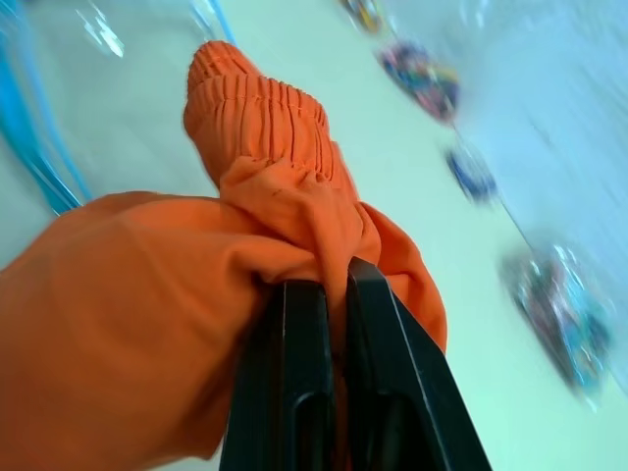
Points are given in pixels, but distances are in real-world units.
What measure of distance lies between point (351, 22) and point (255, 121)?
26.08 inches

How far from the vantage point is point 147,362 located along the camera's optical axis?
70mm

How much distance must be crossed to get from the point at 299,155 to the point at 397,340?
0.211ft

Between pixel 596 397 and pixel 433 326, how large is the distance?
508 millimetres

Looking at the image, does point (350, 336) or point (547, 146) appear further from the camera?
point (547, 146)

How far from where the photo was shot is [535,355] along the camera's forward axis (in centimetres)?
45.1

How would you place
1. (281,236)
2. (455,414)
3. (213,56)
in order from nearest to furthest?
(455,414), (281,236), (213,56)

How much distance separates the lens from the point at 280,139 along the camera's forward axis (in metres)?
0.112

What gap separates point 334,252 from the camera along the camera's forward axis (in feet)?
0.262

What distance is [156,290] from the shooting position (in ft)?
0.232

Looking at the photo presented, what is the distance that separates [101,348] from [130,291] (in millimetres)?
11

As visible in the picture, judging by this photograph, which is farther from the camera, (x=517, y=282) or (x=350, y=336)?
(x=517, y=282)

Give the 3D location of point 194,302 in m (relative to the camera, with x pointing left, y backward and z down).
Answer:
(0.021, -0.071, 0.013)

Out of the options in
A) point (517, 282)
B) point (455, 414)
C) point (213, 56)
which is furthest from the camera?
point (517, 282)

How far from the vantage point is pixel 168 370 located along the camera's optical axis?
7.1 cm

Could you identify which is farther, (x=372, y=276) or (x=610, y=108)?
(x=610, y=108)

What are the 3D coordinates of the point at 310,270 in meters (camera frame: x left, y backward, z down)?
(0.000, -0.079, 0.007)

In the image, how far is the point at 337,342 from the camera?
0.075 metres

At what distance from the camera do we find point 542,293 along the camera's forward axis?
49.0cm

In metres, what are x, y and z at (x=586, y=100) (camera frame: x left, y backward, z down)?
(-0.398, -0.552, -0.191)

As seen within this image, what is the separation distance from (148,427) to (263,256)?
3.8cm

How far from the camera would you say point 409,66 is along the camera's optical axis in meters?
0.642
